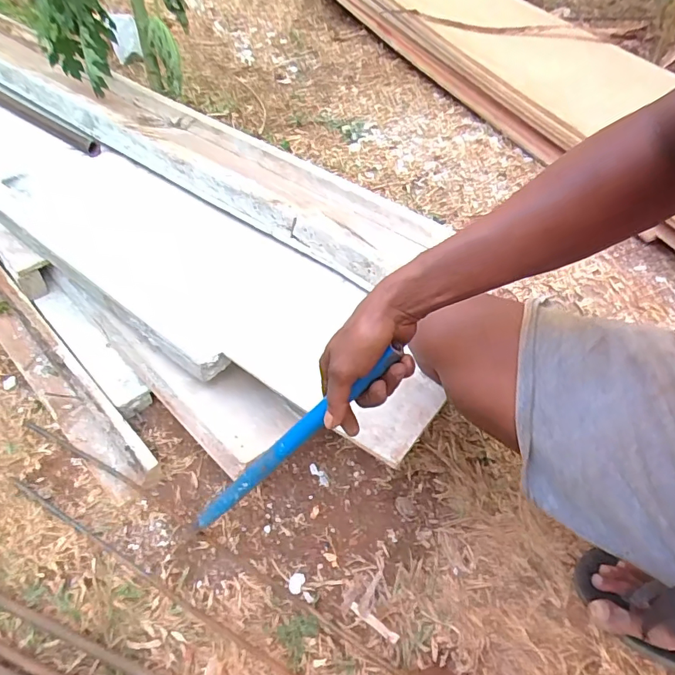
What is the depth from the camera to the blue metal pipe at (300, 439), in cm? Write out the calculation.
Opposite edges: (193, 526), (396, 349)
Actual size parallel to the image plane ≈ 30.1 cm
Size in pixels = √((396 - 193)² + (526 - 349)²) = 269 px
Focal length ≈ 460 px
Distance = focal length × actual size / size in pixels = 460 × 30.1 / 269 = 51.5 cm
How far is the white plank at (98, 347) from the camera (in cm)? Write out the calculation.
Opposite edges: (45, 276), (151, 403)
Actual size parallel to the image plane ≈ 30.8 cm
Size in pixels = √((151 - 45)² + (403 - 276)²) = 165 px
Distance = focal length × actual size / size in pixels = 460 × 30.8 / 165 = 85.9 cm
